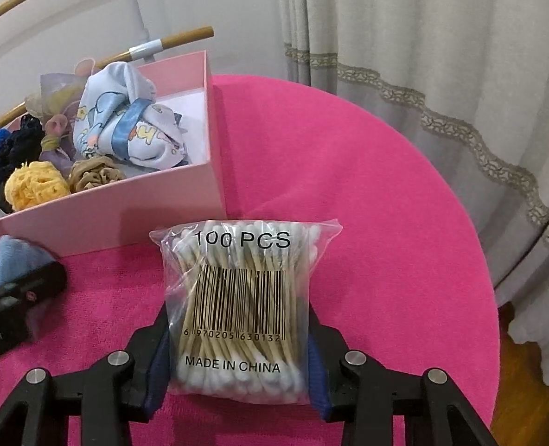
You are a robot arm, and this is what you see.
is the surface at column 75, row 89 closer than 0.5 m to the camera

yes

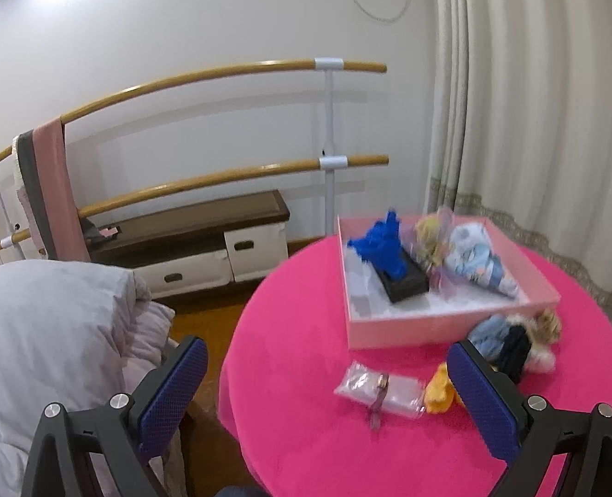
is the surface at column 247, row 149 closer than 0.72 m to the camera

no

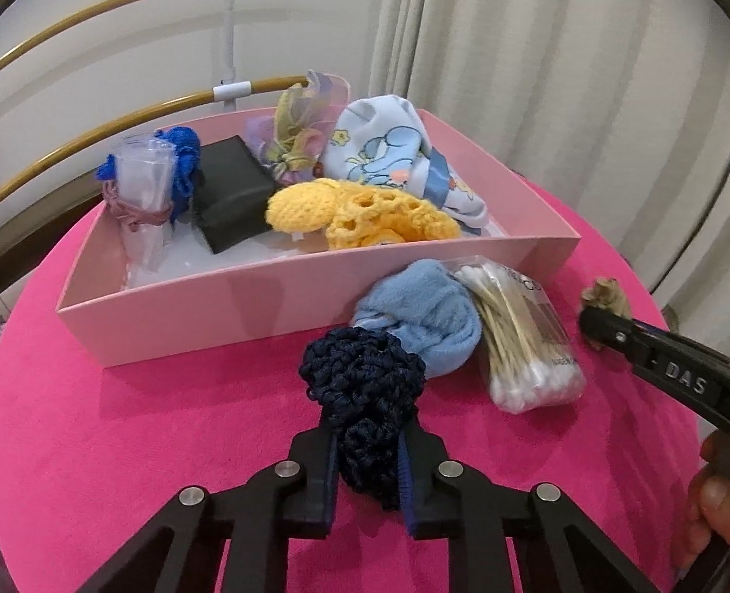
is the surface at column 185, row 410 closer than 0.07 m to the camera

no

